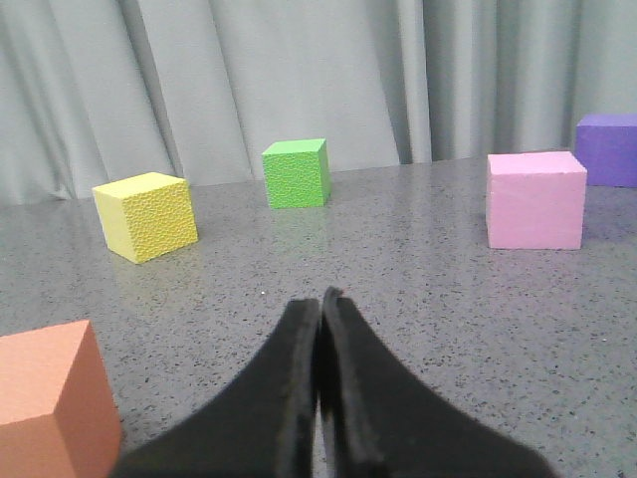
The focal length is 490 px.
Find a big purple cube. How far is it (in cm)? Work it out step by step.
Position in the image: (607, 136)
Edges: (606, 115), (606, 184)
Size in pixels = 184 - 115 = 69 px
Real size ≈ 7.1 cm
Distance from the camera = focal length · real size / size in pixels = 490 · 7.1 / 69 = 50.4 cm
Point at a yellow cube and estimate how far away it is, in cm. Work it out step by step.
Position in the image: (144, 209)
Edges: (102, 228), (190, 205)
Size in pixels = √((190 - 102)² + (228 - 205)²) = 91 px
Real size ≈ 8.2 cm
Distance from the camera = focal length · real size / size in pixels = 490 · 8.2 / 91 = 44.2 cm
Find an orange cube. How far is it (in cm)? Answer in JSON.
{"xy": [61, 428], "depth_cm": 16.2}
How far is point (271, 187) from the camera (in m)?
0.516
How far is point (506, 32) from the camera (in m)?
0.635
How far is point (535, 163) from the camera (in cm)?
36.9
